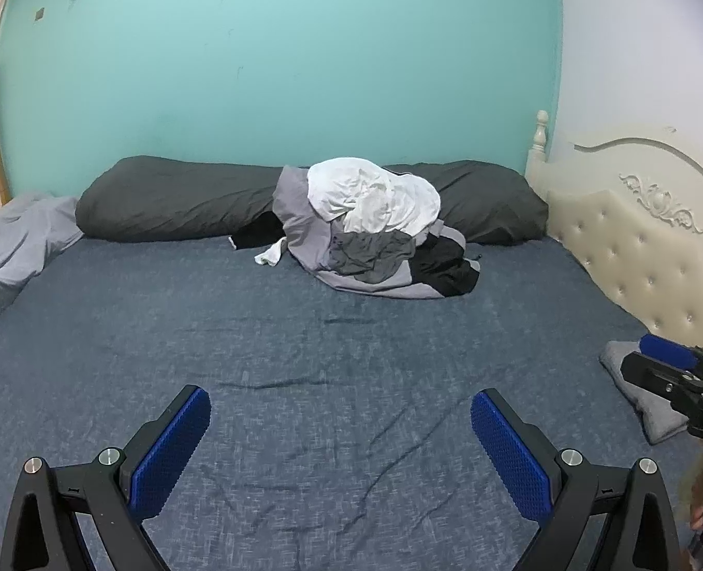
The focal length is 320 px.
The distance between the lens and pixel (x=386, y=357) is 60.2 centimetres.
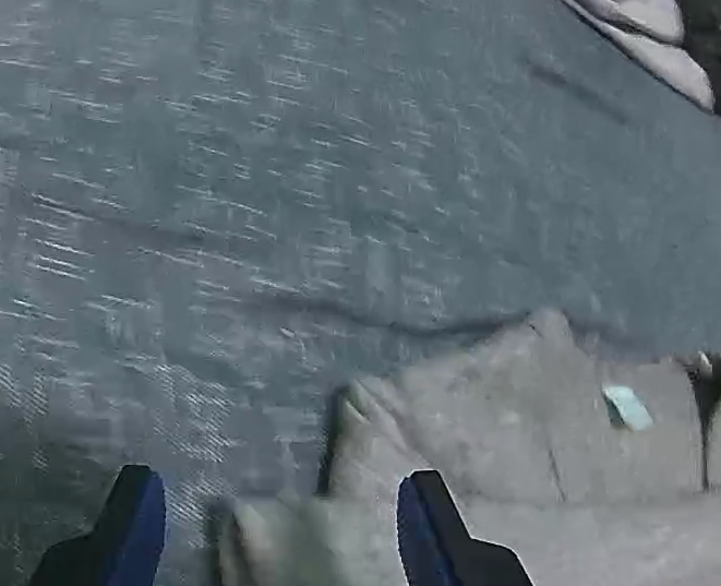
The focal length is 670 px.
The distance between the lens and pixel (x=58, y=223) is 18.4 centimetres.
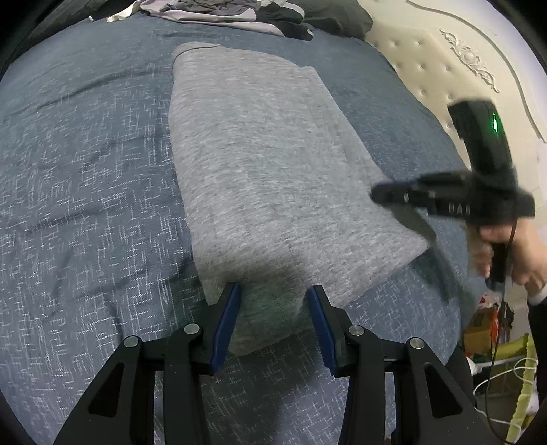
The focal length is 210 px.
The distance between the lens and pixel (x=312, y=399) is 13.3 centimetres.
